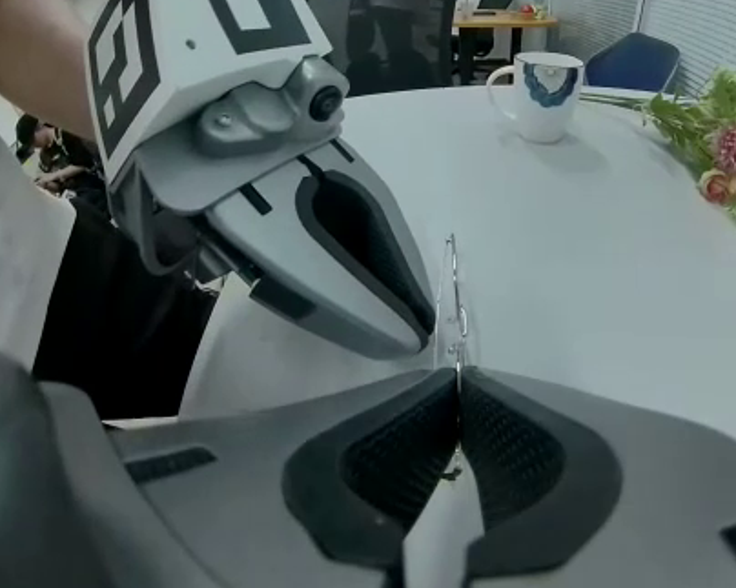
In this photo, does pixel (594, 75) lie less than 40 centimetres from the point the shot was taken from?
no
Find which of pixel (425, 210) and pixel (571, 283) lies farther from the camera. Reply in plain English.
As for pixel (425, 210) and pixel (571, 283), the farther away is pixel (425, 210).
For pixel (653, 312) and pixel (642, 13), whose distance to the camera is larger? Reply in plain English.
Checking pixel (653, 312) against pixel (642, 13), the farther from the camera turns out to be pixel (642, 13).
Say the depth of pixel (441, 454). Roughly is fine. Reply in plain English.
The camera sees pixel (441, 454) at a depth of 10 centimetres.
